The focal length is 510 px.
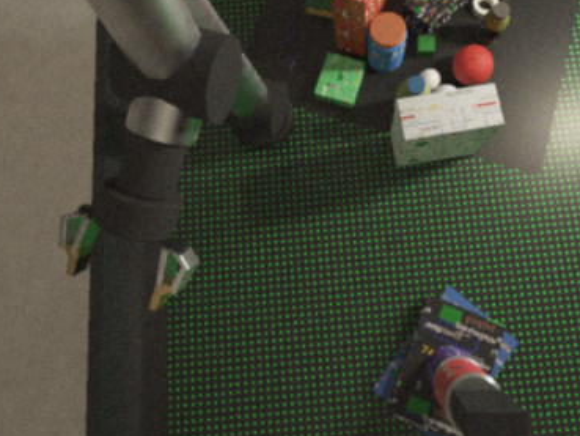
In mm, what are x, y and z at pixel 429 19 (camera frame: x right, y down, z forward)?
(256, -364, 885)

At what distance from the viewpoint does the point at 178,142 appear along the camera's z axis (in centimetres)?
52.5

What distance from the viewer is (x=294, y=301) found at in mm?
938

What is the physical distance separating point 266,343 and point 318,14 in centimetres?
62.9

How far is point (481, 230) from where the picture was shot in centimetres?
90.1

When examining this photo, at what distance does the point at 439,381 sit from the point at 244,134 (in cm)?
52.9

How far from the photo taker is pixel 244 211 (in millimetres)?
967

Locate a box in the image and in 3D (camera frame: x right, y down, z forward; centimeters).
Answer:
[489,417], at (20.7, 20.6, 53.7)

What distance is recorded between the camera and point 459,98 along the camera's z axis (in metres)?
0.73

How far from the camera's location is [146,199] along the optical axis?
1.788 feet

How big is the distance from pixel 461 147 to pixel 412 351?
35.2 cm

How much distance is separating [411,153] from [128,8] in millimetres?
544

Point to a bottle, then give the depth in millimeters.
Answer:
(494, 24), 854 millimeters

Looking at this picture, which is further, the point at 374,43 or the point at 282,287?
the point at 282,287

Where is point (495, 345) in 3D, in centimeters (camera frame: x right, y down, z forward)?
(34.1, 21.1, 84.2)

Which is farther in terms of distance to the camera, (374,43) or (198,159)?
(198,159)

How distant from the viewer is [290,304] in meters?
0.94

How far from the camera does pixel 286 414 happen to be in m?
0.92
